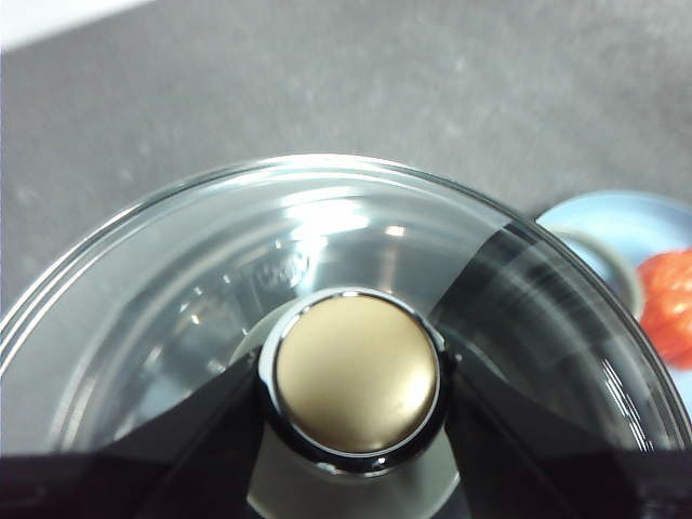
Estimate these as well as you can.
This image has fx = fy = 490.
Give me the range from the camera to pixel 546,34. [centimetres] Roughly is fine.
51 cm

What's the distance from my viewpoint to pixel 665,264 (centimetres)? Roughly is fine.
31 cm

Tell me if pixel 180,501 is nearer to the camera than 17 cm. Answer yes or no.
yes

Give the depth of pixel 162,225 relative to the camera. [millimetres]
178 mm

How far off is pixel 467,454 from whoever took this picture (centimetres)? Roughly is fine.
10 cm

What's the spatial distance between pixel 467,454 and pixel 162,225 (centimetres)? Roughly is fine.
13 cm

